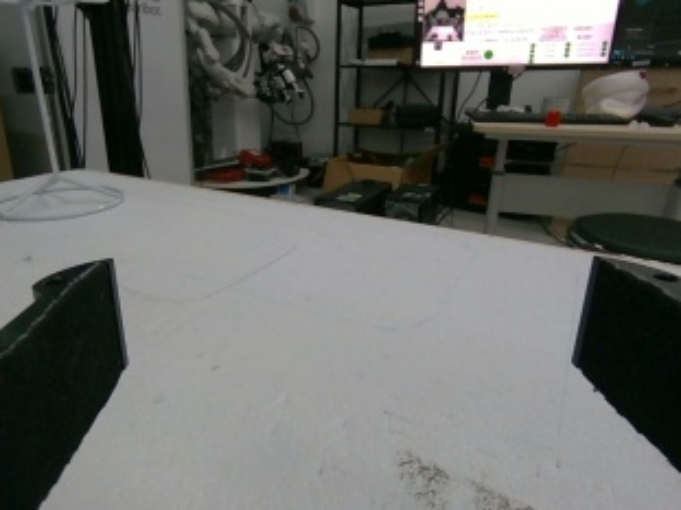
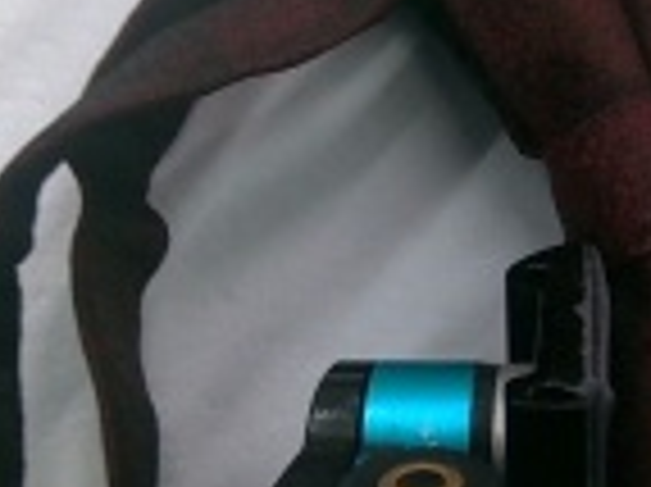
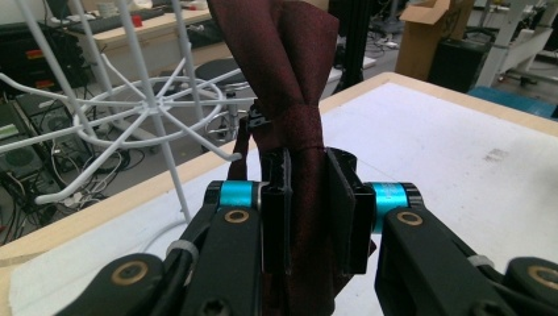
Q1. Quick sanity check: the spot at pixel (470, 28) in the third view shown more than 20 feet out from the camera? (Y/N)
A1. N

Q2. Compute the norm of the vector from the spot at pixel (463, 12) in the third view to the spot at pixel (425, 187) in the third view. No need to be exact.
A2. They're about 8 feet apart.

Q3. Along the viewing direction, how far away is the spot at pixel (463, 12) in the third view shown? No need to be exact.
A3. It's 7 feet away.

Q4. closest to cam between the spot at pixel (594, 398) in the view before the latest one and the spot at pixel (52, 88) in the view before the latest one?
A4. That would be the spot at pixel (594, 398) in the view before the latest one.

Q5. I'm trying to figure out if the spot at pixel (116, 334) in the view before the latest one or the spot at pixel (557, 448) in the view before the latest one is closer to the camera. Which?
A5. The spot at pixel (557, 448) in the view before the latest one is closest.

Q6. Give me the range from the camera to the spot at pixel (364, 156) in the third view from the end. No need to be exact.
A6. 9 feet from the camera.

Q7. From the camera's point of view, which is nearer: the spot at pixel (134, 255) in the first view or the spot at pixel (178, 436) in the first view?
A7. The spot at pixel (178, 436) in the first view sits closer.

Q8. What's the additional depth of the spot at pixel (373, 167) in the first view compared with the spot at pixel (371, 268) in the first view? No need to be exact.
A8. The spot at pixel (373, 167) in the first view is farther by 7 feet.

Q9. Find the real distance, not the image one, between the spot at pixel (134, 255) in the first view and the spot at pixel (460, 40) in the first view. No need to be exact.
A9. ~5 feet

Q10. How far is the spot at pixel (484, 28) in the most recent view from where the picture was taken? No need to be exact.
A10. That's 11 feet.

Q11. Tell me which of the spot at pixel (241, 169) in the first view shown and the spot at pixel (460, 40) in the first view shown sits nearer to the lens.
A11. Should be the spot at pixel (460, 40) in the first view shown.

